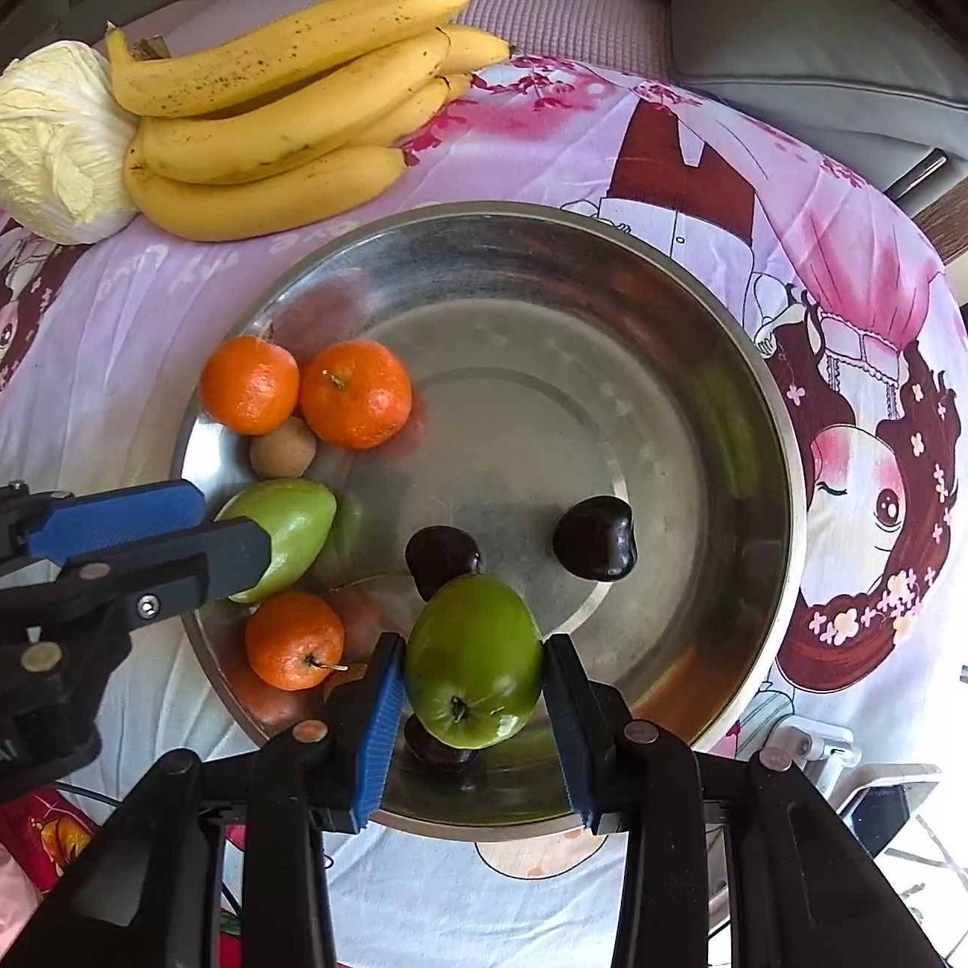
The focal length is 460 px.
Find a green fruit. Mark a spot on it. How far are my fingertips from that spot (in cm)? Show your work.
Where the fingertips would meet: pixel (473, 651), depth ~ 12.9 cm
Green fruit: pixel (475, 650), depth ~ 10.3 cm
Forward = object depth - fingertip depth = 10.3 - 12.9 = -2.6 cm
Right of the fingertips ~ 0.0 cm
Down from the fingertips ~ -0.7 cm
Distance = sqrt(forward**2 + right**2 + down**2) = sqrt((-2.6)**2 + 0.0**2 + (-0.7)**2) = 2.7 cm
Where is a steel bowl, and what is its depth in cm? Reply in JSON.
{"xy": [574, 368], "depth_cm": 17.2}
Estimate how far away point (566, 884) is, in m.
0.16
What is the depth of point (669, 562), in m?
0.17
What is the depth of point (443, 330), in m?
0.18
